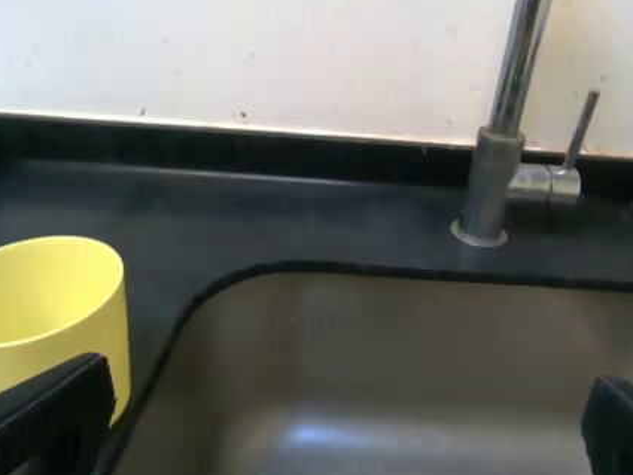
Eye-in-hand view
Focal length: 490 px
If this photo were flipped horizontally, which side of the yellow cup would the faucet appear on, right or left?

left

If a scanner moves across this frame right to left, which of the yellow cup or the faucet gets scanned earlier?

the faucet

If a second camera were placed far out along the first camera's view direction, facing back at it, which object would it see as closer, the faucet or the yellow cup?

the faucet

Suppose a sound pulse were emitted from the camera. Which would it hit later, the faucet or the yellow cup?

the faucet

